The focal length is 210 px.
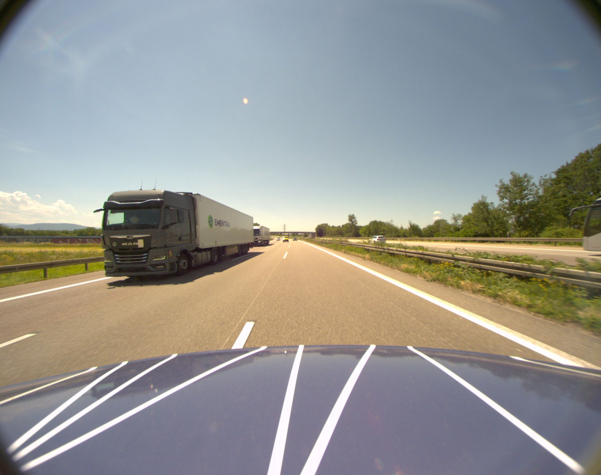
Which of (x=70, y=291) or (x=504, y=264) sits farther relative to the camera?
(x=70, y=291)

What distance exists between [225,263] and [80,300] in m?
8.24

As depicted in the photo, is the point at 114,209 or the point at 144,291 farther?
the point at 114,209

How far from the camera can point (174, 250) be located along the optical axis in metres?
8.81

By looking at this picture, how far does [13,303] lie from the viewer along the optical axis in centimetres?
657

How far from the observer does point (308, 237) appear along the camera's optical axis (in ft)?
259

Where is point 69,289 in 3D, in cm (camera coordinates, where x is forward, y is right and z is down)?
(830, -913, 194)

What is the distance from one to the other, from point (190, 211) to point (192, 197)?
2.74 ft

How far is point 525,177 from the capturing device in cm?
2690

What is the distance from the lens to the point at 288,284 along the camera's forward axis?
24.3 feet

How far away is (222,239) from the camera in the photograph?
14.3 m

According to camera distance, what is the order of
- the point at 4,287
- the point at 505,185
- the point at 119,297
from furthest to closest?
1. the point at 505,185
2. the point at 4,287
3. the point at 119,297

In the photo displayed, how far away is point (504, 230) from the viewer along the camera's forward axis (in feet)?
102

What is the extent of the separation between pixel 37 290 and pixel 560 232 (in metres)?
43.0

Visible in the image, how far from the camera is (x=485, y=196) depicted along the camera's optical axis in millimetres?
31831

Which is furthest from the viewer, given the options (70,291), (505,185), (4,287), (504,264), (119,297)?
(505,185)

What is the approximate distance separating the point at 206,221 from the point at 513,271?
1266 cm

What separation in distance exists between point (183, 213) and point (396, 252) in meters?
10.9

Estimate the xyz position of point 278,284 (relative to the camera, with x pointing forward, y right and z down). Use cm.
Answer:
(751, -82, 157)

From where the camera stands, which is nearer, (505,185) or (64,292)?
(64,292)

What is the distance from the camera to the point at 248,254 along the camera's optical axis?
2112cm

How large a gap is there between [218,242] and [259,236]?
2617 centimetres

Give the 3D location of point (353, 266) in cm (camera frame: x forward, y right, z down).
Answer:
(1158, 281, 145)
